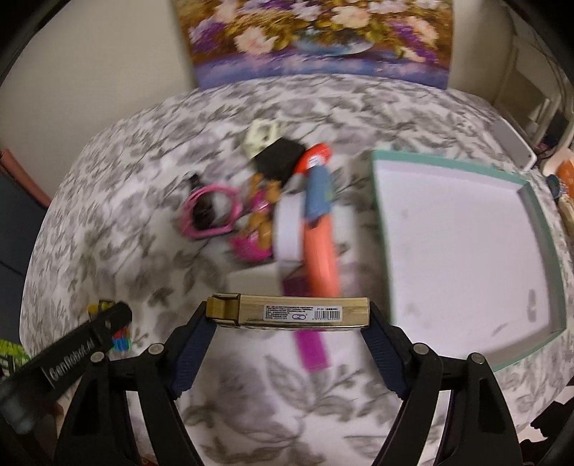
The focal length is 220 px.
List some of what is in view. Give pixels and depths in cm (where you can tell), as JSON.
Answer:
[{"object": "gold box", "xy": [291, 315], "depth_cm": 9.7}, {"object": "green-rimmed tray", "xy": [384, 215]}]

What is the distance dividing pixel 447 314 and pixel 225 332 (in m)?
0.200

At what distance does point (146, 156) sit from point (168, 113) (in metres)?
0.144

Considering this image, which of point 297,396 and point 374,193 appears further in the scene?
point 374,193

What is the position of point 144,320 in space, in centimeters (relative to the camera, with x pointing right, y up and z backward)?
(-14.8, -7.8, -18.7)

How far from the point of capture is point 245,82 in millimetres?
370

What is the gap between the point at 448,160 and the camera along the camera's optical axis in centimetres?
19.0

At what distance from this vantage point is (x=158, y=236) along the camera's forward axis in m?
0.228

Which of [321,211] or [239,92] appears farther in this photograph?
[239,92]

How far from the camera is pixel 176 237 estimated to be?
22.4 centimetres

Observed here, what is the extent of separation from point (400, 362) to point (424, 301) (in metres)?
0.129

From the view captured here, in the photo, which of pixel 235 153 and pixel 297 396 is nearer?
pixel 297 396

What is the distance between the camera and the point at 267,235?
17.0cm

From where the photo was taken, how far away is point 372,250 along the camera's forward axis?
0.627 feet

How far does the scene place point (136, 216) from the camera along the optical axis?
248 millimetres

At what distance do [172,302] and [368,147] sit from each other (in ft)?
0.937

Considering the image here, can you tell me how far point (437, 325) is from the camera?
151 mm

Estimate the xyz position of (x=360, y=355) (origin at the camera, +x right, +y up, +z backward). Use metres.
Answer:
(0.060, -0.088, -0.155)
